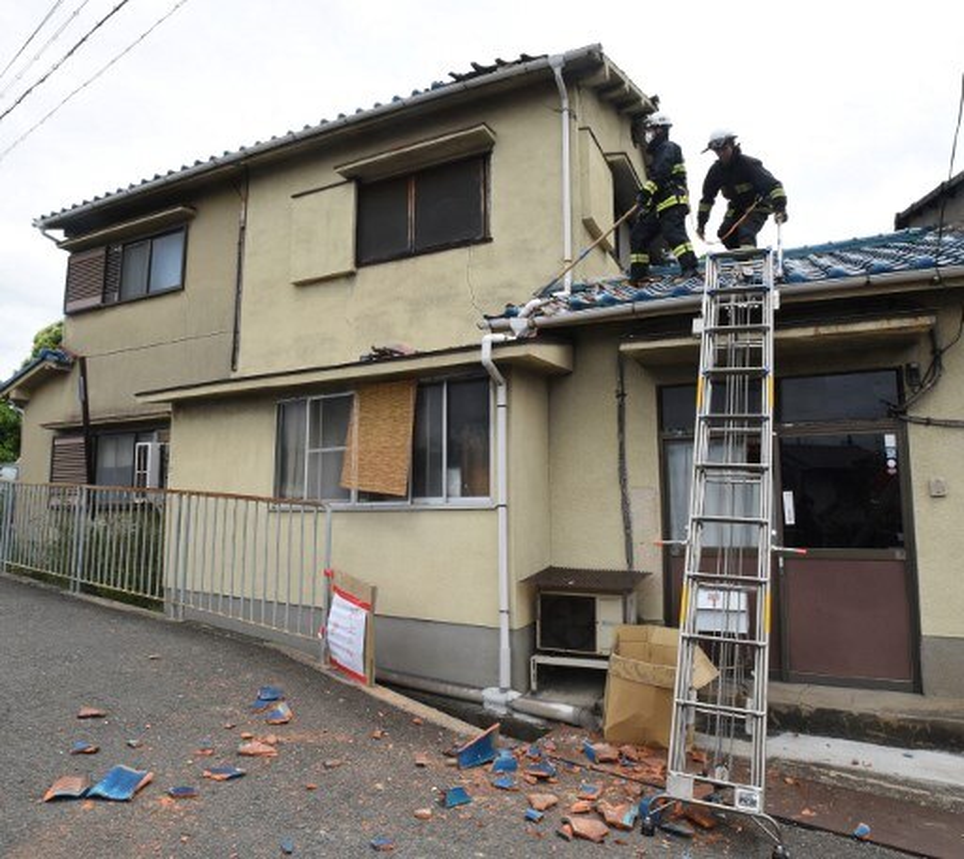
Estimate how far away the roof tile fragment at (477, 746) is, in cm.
458.6
